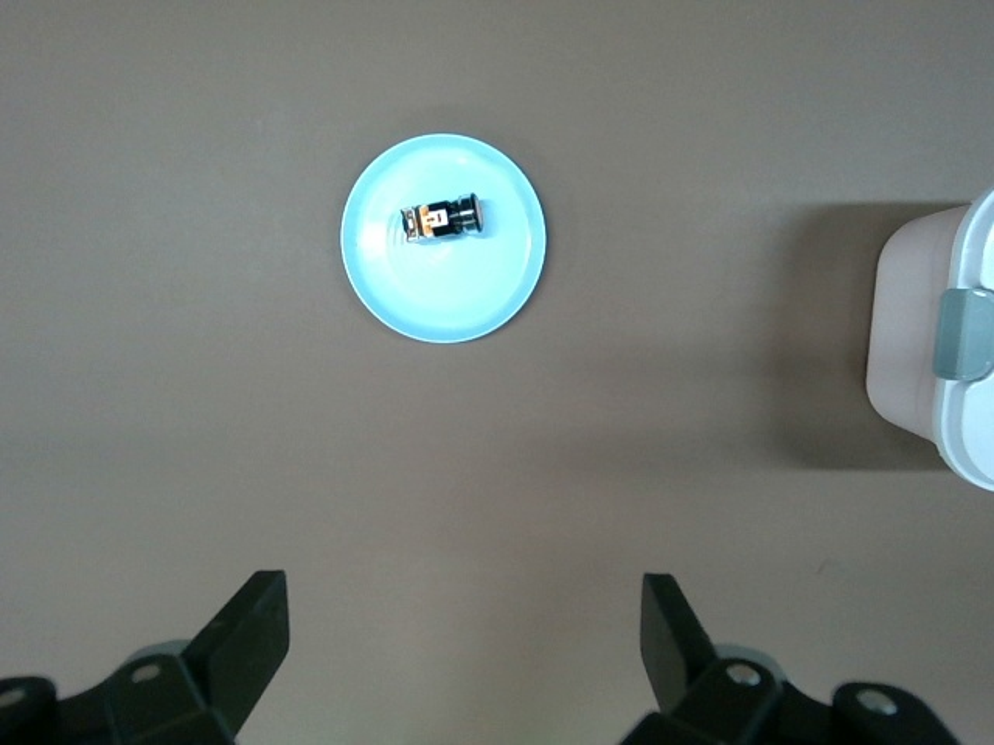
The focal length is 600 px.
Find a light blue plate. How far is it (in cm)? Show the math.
Location: (497, 297)
Endpoints: (396, 145), (490, 332)
Apparent span = √((490 − 396)² + (332 − 145)²) = 209 px
Real span ≈ 18.8 cm
Depth = focal length × real span ÷ apparent span = 600 × 18.8 ÷ 209 = 54.0 cm
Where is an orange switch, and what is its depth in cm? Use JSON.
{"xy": [443, 219], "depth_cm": 52.1}
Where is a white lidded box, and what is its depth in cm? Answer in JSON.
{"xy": [932, 343], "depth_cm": 46.1}
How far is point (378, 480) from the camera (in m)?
0.598
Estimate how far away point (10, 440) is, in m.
0.590
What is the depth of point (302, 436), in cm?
59.1
